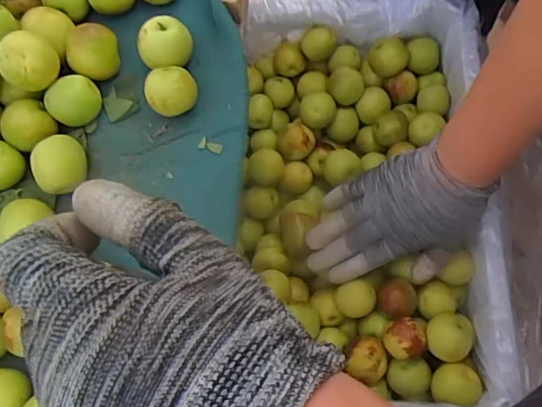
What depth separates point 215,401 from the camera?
0.490 feet

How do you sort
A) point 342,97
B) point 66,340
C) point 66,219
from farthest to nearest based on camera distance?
point 342,97, point 66,219, point 66,340

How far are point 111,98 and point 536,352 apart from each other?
16.87 inches

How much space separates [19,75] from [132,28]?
96 millimetres

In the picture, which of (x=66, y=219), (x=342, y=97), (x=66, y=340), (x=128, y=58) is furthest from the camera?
(x=342, y=97)

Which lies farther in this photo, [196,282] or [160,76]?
[160,76]

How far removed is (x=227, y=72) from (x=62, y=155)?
0.421ft

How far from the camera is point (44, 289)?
15.3 cm

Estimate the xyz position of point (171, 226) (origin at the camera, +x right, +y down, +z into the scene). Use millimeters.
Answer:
(-33, 7, 174)

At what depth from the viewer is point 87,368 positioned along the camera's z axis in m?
0.14

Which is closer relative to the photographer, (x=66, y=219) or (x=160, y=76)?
(x=66, y=219)

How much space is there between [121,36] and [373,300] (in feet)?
1.01

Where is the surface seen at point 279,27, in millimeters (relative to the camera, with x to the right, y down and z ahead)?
(9, -189, 566)

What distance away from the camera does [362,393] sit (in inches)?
6.44

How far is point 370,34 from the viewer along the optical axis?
55.1cm

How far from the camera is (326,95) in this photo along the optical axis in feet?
1.79

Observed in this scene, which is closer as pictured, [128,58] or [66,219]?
[66,219]

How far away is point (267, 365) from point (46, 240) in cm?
8.0

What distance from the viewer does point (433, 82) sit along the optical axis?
0.56m

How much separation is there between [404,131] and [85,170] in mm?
321

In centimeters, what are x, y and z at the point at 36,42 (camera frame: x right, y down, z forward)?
(-15.4, -10.6, 34.5)

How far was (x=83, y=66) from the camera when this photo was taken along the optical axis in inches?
14.52

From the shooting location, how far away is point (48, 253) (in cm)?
16.0
